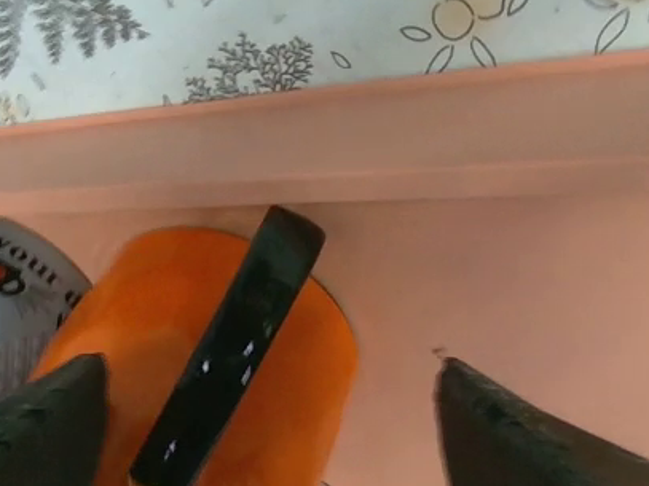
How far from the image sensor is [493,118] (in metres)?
0.150

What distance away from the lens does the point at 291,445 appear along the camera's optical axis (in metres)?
0.163

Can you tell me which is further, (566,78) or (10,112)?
(10,112)

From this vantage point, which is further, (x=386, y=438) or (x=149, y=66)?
(x=386, y=438)

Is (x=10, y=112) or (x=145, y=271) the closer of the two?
(x=145, y=271)

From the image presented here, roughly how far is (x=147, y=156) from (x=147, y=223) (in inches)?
1.18

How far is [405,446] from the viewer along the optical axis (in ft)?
0.759

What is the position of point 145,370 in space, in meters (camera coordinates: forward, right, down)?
(0.151, -0.040, 0.029)

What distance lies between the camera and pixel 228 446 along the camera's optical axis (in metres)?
0.146

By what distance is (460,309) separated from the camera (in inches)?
7.41

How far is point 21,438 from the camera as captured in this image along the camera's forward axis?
0.095 metres

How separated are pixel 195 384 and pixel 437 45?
0.095 m

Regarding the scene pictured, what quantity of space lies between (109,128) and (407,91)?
8.7 centimetres

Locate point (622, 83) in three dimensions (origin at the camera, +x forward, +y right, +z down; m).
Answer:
(0.148, 0.061, -0.033)

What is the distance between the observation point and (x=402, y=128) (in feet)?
0.512

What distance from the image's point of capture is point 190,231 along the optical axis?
0.191m

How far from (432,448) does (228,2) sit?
15.2 centimetres
